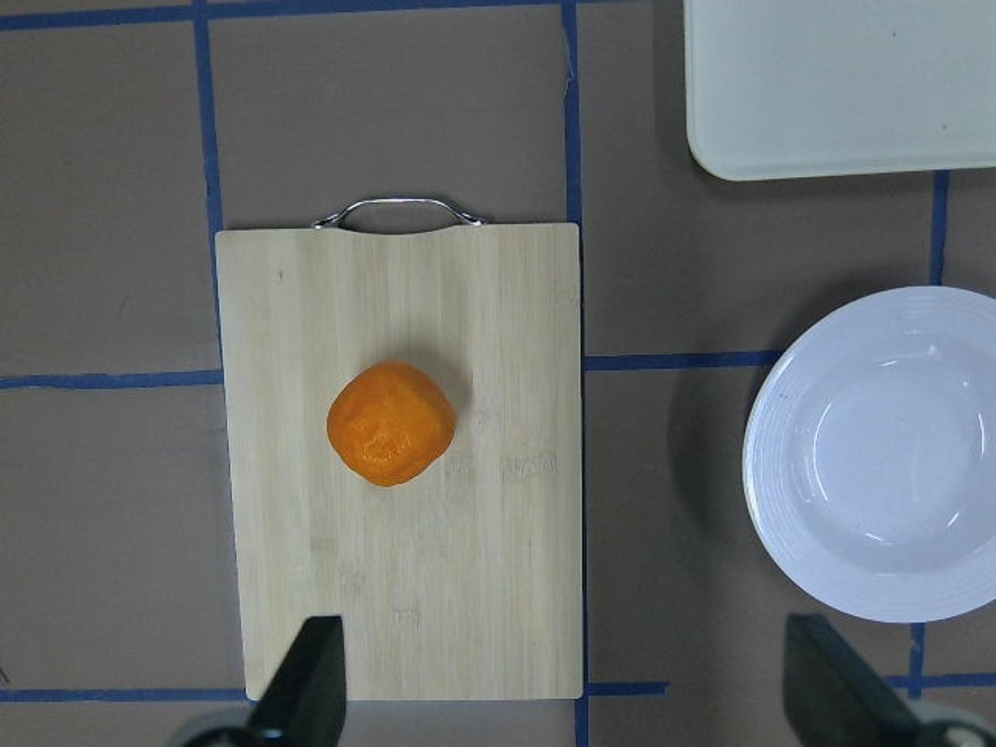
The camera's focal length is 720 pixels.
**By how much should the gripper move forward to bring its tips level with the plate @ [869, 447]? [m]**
In the pointing direction, the distance still to close between the jaws and the plate @ [869, 447] is 0.33 m.

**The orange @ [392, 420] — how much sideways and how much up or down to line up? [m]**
Relative to where the gripper currently aims, the orange @ [392, 420] lies 0.08 m left and 0.00 m up.

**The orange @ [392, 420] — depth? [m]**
The range from the camera to the orange @ [392, 420] is 0.42 m.

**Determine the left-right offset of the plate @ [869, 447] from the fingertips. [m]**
The left/right gap between the gripper fingers and the plate @ [869, 447] measures 0.23 m right.

